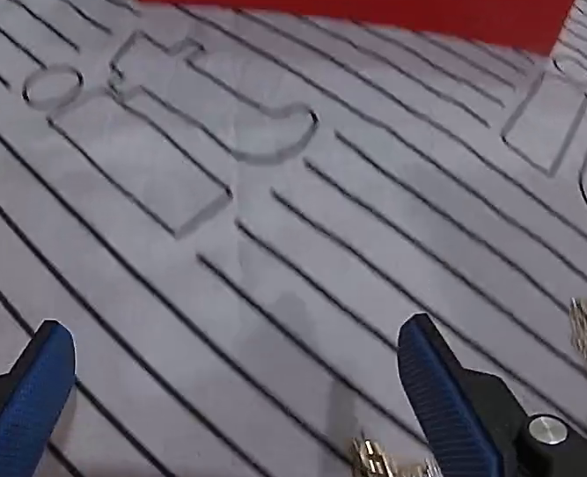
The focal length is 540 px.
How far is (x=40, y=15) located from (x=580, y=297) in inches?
10.72

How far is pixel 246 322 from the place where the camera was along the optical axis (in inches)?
6.44

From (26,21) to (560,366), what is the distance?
0.898 ft

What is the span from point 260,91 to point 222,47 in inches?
1.28

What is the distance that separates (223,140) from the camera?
0.200m

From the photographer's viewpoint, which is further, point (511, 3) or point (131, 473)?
point (511, 3)

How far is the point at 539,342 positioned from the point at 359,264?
0.231 feet

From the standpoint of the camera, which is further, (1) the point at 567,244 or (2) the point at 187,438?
(1) the point at 567,244

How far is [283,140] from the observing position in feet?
0.671

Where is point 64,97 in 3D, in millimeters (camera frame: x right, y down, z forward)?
(-93, -57, 201)

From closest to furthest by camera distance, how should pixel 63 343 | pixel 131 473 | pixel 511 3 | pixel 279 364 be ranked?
1. pixel 63 343
2. pixel 131 473
3. pixel 279 364
4. pixel 511 3

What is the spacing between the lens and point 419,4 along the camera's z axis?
0.244m

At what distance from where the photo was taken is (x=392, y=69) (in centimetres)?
23.6

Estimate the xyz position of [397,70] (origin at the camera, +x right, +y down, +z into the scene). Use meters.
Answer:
(0.049, -0.075, 0.236)

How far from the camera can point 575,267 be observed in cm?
19.2

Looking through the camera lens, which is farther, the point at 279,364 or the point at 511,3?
the point at 511,3

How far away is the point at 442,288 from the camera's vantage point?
0.180 metres

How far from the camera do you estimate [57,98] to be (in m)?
0.200

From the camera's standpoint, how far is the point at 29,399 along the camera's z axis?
0.283 feet

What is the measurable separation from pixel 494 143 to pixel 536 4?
8.9 cm

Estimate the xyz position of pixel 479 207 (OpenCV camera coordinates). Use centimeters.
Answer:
(7.2, -1.1, 20.1)

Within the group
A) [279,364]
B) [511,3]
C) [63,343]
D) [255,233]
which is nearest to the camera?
[63,343]

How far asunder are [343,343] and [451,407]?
7.4 centimetres
